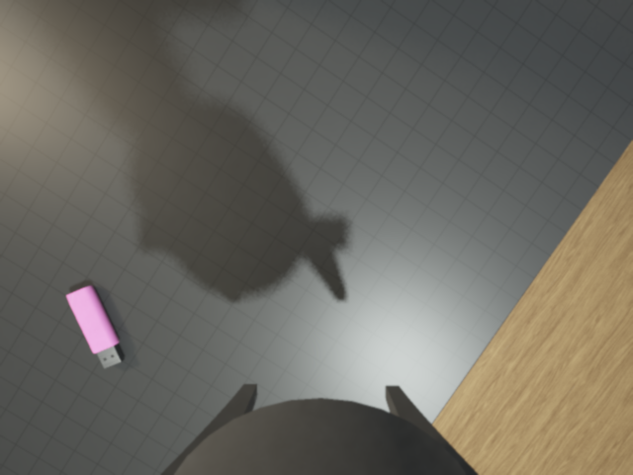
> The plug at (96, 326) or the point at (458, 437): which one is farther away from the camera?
point at (458, 437)
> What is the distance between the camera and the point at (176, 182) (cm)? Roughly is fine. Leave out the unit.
20
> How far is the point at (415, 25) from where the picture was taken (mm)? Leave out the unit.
199
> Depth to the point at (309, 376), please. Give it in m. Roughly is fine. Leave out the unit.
0.21
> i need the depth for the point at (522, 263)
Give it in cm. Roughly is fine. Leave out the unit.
21
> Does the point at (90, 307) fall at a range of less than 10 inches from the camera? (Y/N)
Y
